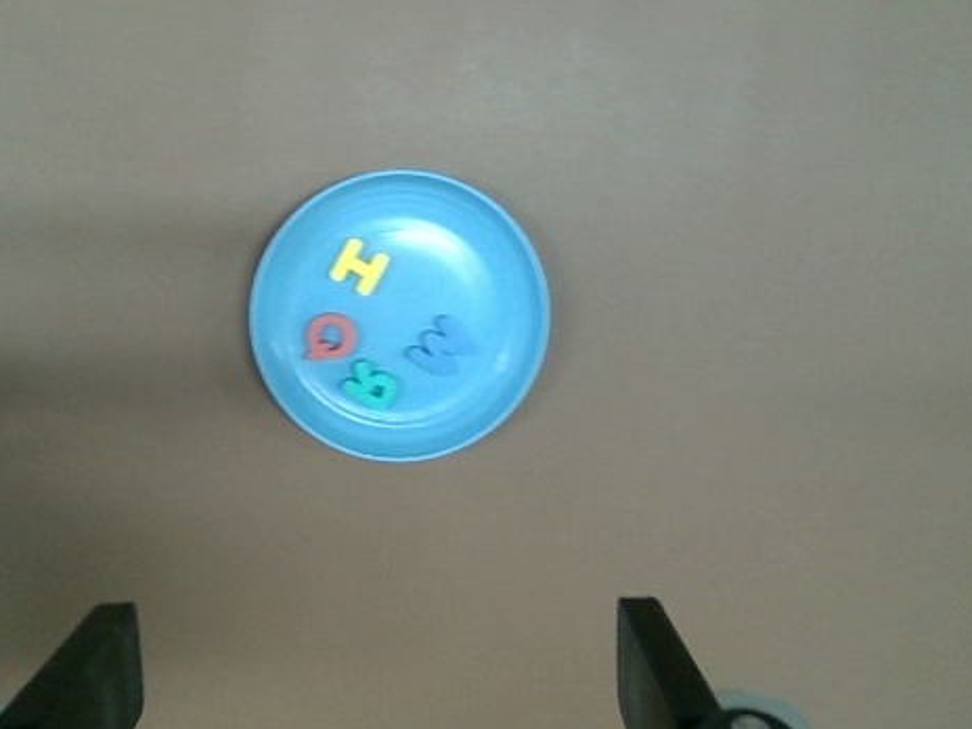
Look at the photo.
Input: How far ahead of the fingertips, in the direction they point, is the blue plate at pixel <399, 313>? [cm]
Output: approx. 39.7 cm
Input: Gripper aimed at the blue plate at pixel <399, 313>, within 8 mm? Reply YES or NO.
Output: NO
